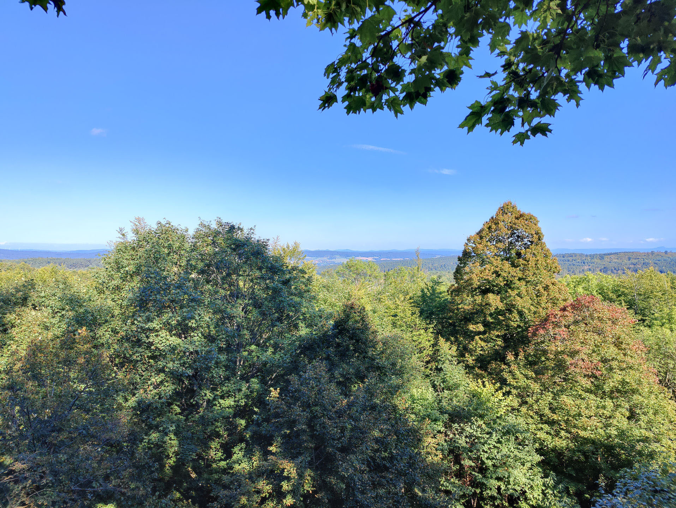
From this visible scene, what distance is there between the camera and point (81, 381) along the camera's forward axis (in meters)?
8.23

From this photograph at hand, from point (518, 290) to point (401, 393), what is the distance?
965 centimetres

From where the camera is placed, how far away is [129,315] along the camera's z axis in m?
11.0

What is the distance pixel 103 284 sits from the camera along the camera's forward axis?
13.1m

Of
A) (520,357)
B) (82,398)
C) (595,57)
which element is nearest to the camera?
(595,57)

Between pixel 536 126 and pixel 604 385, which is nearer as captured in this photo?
pixel 536 126

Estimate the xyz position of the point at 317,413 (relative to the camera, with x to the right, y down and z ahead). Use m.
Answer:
(-0.60, 4.66, 7.57)

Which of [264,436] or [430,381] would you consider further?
[430,381]

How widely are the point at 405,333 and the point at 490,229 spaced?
28.6 ft

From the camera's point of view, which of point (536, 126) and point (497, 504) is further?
point (497, 504)

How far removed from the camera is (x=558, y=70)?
6.79 feet

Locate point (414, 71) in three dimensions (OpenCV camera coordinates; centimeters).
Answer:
(65, -154, 219)

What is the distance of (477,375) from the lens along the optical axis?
15461mm

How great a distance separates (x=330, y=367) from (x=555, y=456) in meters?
9.16

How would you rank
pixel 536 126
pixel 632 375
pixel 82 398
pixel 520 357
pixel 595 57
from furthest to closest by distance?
1. pixel 520 357
2. pixel 632 375
3. pixel 82 398
4. pixel 536 126
5. pixel 595 57

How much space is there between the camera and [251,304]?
44.6 ft

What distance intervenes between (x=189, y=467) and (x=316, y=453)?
278 inches

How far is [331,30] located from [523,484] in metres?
13.0

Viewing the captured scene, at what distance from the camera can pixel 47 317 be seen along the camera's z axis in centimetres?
1074

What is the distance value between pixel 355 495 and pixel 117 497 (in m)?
7.20

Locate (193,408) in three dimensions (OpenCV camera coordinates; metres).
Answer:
(-6.82, 7.31, 12.29)

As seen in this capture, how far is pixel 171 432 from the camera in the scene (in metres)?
9.78

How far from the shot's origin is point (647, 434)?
8.34 m
